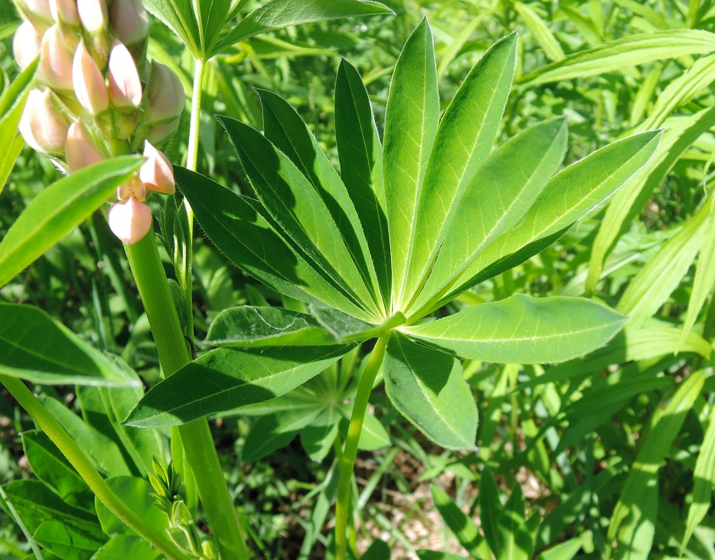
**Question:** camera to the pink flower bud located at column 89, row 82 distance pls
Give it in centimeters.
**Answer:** 18.9 cm

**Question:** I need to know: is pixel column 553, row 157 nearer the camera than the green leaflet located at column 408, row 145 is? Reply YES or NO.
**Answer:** YES

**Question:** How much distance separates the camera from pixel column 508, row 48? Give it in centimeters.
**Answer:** 22.4 cm

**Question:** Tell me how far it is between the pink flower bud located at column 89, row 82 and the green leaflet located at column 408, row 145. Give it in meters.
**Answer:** 0.085 m

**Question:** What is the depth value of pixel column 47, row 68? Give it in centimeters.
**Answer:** 19.2 cm

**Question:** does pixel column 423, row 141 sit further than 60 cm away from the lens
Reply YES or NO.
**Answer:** NO

